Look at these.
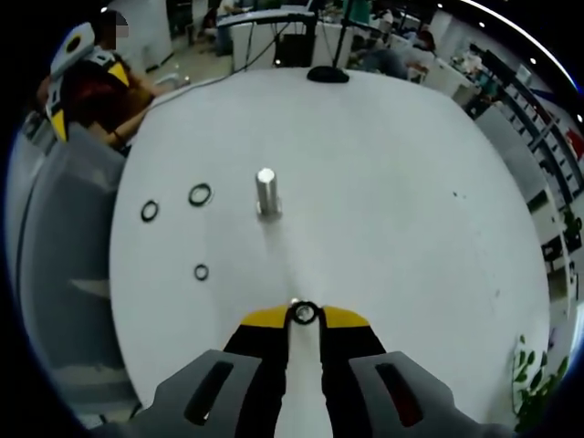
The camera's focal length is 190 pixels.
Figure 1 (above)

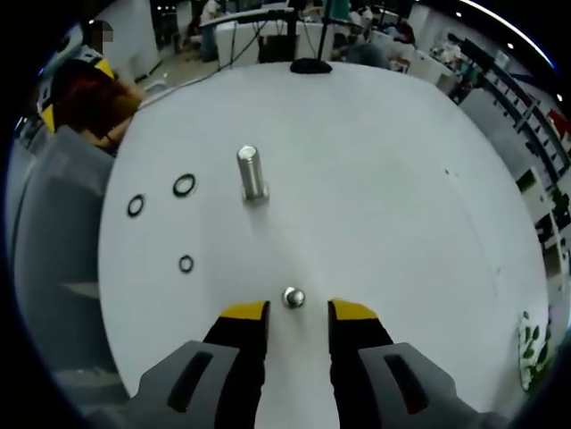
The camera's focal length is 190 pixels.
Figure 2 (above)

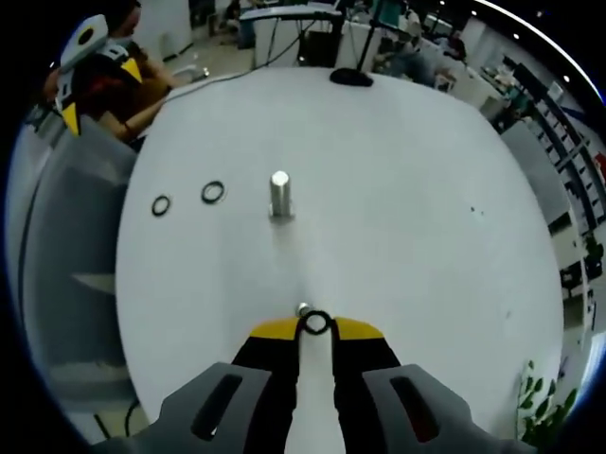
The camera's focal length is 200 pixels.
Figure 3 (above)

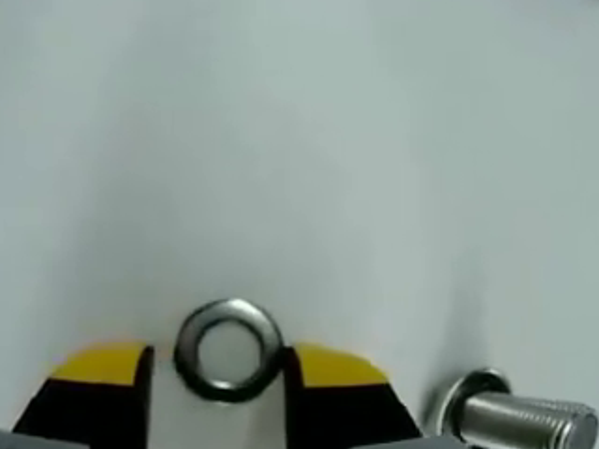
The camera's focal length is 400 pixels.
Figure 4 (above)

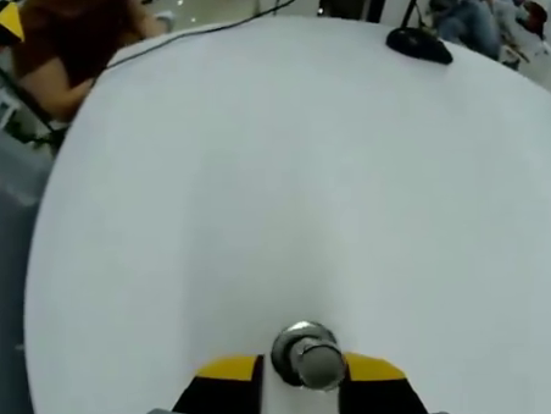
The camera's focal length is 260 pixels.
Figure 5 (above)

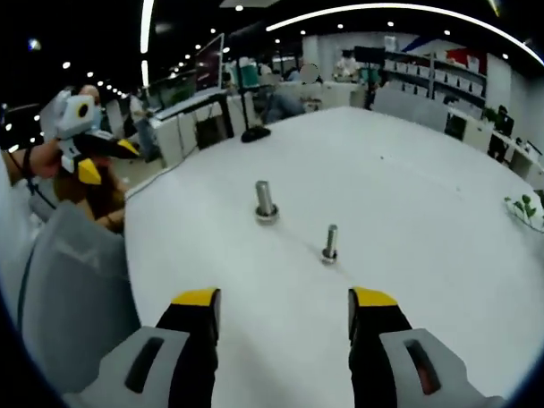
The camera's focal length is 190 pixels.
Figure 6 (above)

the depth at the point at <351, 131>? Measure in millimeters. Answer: It's about 597 millimetres away.
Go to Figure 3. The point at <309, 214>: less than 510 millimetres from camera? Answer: Yes.
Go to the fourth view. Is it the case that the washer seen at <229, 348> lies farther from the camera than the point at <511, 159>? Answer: No.
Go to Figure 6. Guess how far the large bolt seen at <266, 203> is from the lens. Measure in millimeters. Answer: 271 millimetres from the camera.
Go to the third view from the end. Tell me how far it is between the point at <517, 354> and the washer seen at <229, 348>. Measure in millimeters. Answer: It comes to 119 millimetres.
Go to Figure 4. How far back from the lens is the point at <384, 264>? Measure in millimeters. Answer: 141 millimetres.
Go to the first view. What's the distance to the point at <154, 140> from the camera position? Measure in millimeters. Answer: It's 267 millimetres away.
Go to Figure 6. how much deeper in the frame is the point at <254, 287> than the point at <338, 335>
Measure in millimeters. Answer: 59 millimetres.
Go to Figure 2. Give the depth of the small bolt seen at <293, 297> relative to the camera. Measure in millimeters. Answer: Roughly 163 millimetres.
